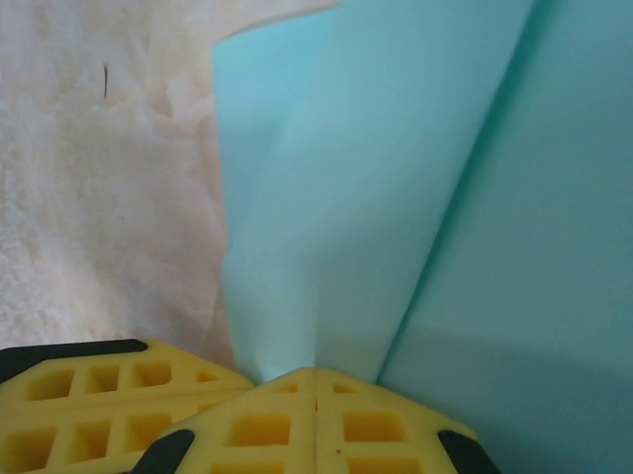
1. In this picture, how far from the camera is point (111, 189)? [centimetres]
14.9 cm.
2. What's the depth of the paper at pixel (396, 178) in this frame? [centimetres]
6.8 cm.
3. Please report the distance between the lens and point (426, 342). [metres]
0.073 m.
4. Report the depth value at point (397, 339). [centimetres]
7.6 cm.
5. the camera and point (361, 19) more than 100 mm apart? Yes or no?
No.
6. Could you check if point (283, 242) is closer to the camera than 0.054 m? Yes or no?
No.
